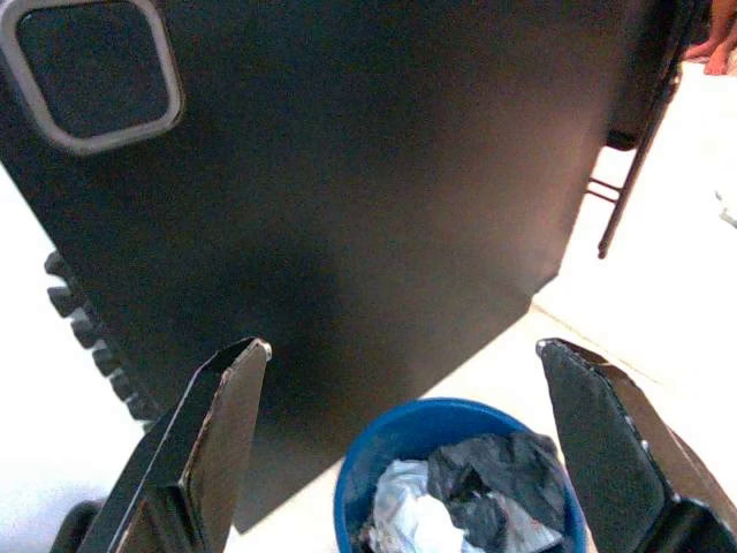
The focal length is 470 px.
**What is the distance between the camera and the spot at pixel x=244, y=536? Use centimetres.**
75.8 centimeters

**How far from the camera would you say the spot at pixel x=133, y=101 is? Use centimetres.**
27.2 centimeters

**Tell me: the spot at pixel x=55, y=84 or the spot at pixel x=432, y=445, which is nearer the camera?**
The spot at pixel x=55, y=84

